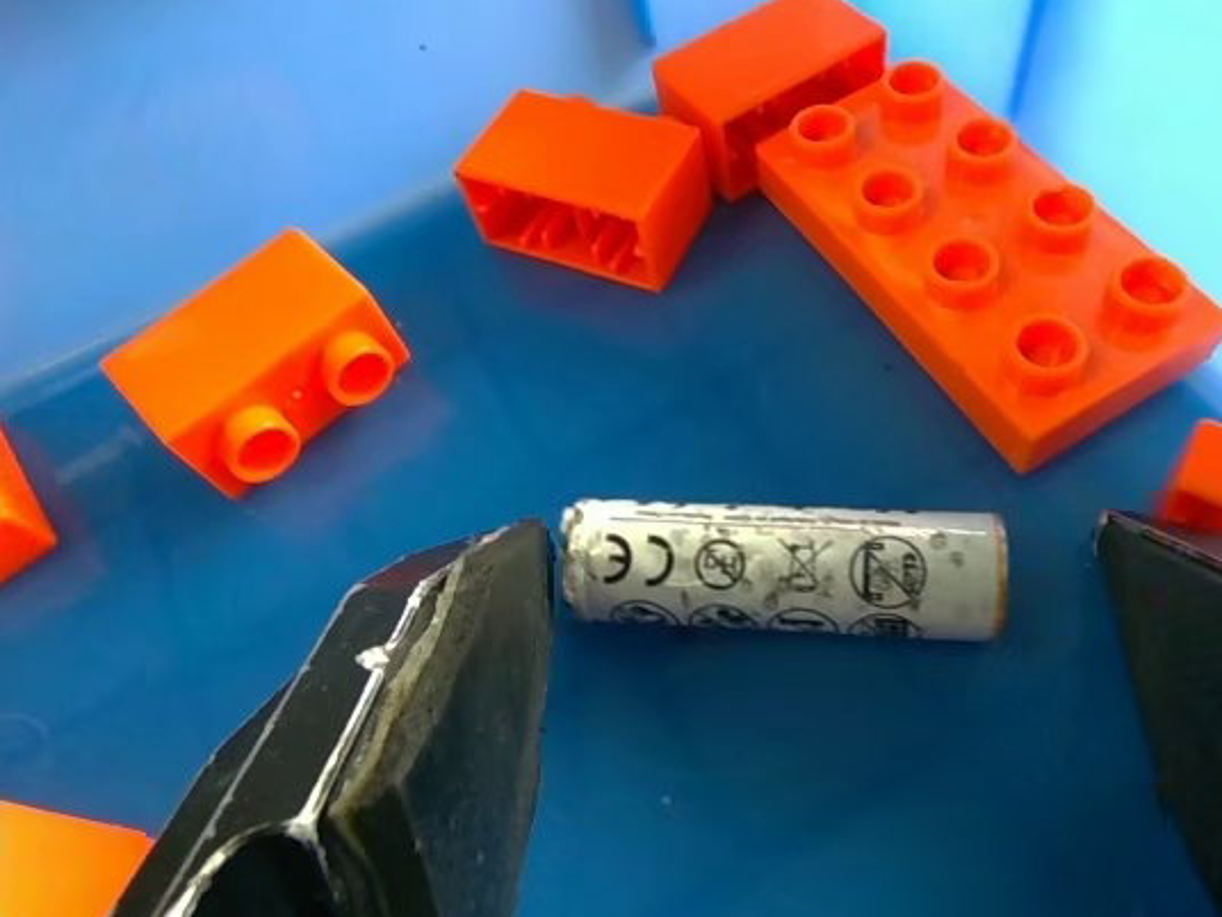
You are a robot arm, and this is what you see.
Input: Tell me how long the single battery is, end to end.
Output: ~46 mm
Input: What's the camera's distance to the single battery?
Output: ~93 mm
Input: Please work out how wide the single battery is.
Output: ~13 mm
